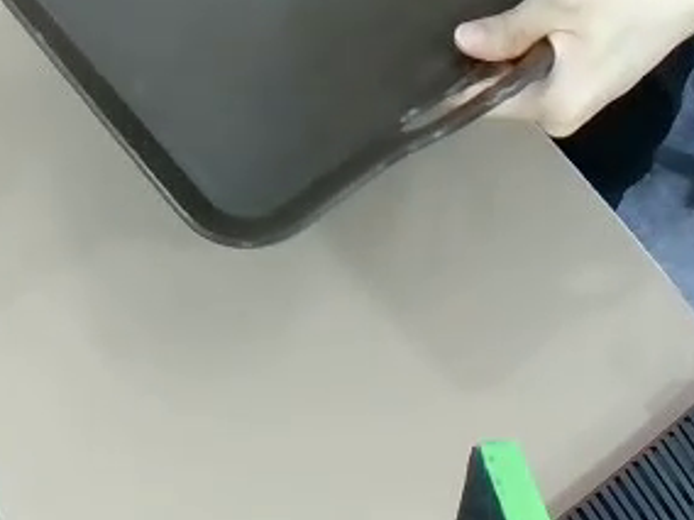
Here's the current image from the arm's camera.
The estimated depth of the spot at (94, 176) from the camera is 22.7 inches.
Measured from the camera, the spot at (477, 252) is 23.0 inches away.
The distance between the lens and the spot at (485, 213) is 23.4 inches.
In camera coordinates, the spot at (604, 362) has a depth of 22.2 inches.
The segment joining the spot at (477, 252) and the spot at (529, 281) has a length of 1.6 inches.
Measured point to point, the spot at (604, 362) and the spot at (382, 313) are 6.0 inches apart.
